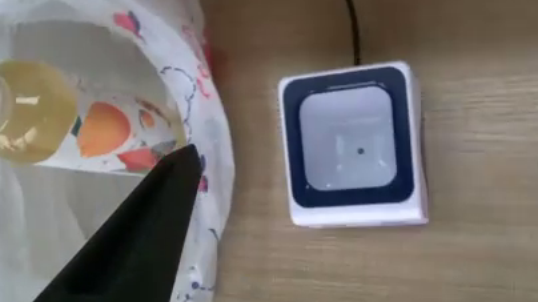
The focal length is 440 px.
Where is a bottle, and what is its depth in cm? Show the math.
Location: (36, 121)
Edges: (44, 164), (55, 68)
Apparent size = √((55 - 44)² + (164 - 68)²) = 97 px
Real size ≈ 6.3 cm
Distance from the camera = focal length · real size / apparent size = 440 · 6.3 / 97 = 28.6 cm
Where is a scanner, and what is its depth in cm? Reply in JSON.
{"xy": [353, 143], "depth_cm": 29.7}
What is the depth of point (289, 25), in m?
0.387
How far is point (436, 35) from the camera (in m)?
0.351
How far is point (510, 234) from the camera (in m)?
0.323
